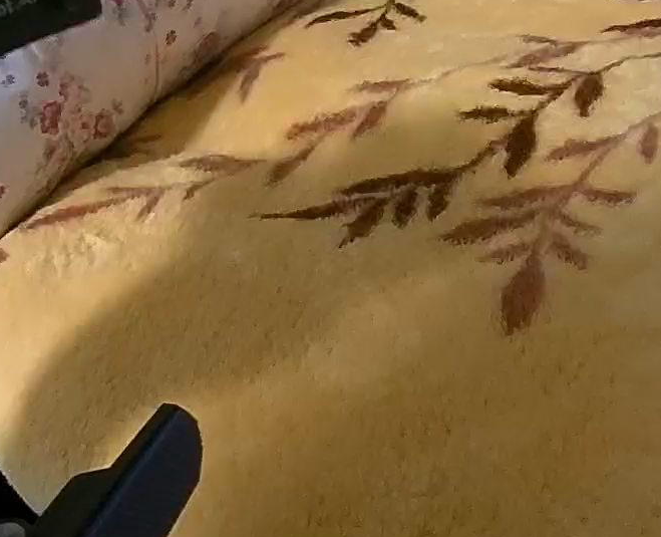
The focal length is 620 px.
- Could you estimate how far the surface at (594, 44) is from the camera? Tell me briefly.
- It's about 38.7cm away.
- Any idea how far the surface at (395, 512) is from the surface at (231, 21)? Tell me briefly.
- That's roughly 45.1cm.
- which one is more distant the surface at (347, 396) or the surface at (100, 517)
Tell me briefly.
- Farther: the surface at (347, 396)
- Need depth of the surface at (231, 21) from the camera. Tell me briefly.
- Its depth is about 50.1cm.
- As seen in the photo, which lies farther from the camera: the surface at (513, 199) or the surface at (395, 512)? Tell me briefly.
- My answer is the surface at (513, 199).
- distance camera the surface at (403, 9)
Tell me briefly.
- 52.7cm or so.
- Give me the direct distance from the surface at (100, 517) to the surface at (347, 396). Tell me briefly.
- About 12.7cm.
